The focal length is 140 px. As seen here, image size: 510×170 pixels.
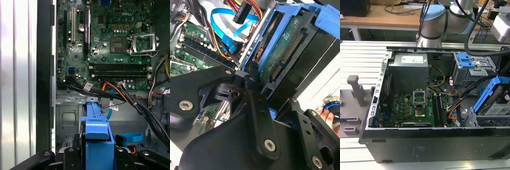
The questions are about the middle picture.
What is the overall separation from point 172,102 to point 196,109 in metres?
0.01

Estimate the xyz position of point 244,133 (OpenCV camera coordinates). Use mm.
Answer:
(-5, 24, 71)

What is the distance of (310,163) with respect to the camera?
64 millimetres

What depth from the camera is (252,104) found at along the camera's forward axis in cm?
8.3

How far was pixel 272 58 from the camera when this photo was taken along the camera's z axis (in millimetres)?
129

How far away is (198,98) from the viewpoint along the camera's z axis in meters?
0.07

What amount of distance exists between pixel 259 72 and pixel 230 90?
0.05 m

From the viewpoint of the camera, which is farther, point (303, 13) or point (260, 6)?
point (260, 6)

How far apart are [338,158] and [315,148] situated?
2.4 cm

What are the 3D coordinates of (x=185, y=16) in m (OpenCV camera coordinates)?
(-0.145, -0.144, 0.292)

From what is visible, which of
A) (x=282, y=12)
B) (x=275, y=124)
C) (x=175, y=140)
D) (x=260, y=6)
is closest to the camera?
(x=175, y=140)

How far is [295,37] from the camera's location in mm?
105

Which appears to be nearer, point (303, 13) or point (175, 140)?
point (175, 140)

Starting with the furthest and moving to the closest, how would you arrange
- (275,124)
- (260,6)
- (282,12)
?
(260,6) > (282,12) > (275,124)

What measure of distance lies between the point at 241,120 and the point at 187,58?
1.125ft

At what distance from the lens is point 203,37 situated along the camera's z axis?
33.0cm

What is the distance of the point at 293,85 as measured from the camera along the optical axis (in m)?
0.12

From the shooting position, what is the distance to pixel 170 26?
0.33m

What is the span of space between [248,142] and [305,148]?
29 mm

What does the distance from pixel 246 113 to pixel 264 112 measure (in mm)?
11

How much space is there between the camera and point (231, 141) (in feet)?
0.21

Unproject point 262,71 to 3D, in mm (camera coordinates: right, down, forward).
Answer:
(8, -13, 139)
